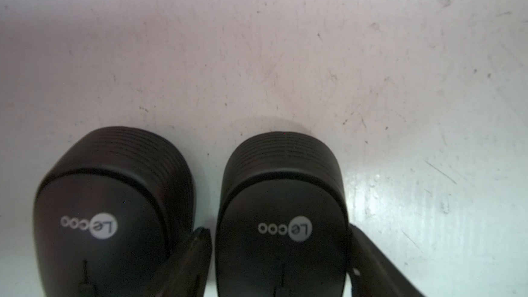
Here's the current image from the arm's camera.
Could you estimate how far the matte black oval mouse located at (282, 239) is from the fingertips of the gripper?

0.6 in

